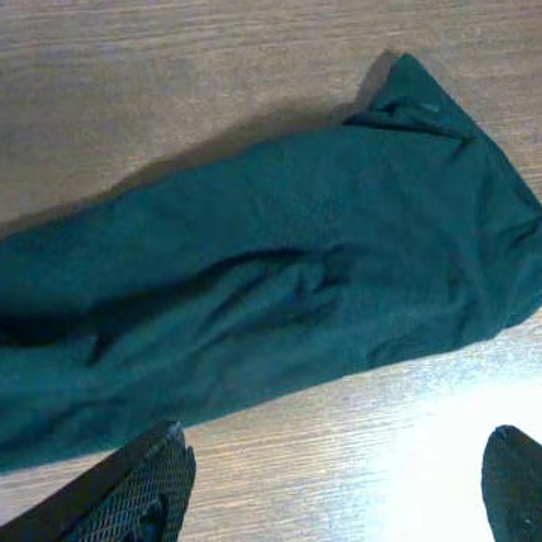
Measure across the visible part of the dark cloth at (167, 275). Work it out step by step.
Physical size ~ 13.9 cm
Edges: (129, 192), (230, 412)
Apparent size = sqrt((230 - 129)**2 + (412 - 192)**2) = 242 px
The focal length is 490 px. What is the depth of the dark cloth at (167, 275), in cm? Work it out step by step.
Distance from the camera = focal length * physical size / apparent size = 490 * 13.9 / 242 = 28.1 cm
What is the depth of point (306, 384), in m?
0.287
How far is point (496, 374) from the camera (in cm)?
30.4
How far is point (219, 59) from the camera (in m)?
0.304
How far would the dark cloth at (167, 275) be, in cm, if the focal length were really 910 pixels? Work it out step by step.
Distance from the camera = focal length * physical size / apparent size = 910 * 13.9 / 242 = 52.3 cm
